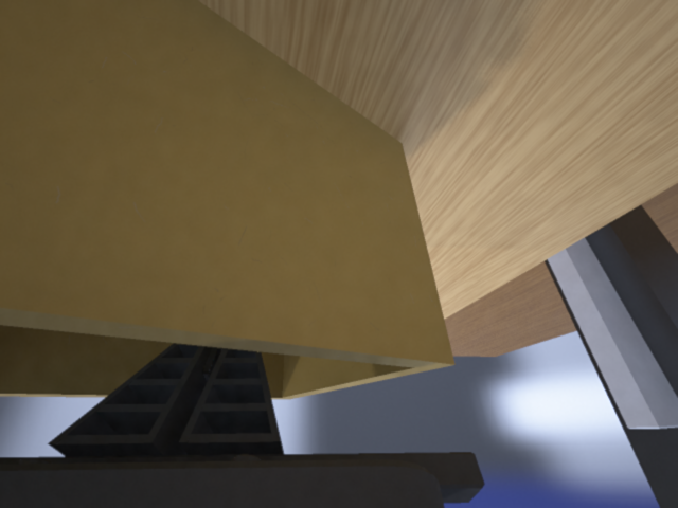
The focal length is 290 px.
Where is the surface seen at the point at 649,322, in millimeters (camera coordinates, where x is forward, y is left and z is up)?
(977, -1038, -228)

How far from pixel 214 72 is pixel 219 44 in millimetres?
13

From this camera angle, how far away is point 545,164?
5.37 inches

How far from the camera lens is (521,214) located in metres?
0.169

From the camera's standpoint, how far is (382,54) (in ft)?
0.305

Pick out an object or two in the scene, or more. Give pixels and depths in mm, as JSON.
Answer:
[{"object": "bin", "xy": [195, 209], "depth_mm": 51}]

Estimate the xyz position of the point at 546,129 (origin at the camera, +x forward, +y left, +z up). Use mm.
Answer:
(120, -85, 51)

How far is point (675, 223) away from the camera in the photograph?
1.819 metres

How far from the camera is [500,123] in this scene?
0.116 meters

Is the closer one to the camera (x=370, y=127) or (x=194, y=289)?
(x=194, y=289)

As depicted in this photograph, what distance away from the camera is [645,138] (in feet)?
0.414

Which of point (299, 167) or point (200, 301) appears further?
point (299, 167)

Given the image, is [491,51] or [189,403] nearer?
[189,403]

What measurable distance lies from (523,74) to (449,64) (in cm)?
2.7

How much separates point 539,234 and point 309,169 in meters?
0.177

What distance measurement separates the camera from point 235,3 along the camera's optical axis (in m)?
0.080

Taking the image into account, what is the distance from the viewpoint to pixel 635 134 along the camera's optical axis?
0.408 ft

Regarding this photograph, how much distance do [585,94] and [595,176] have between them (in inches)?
2.19
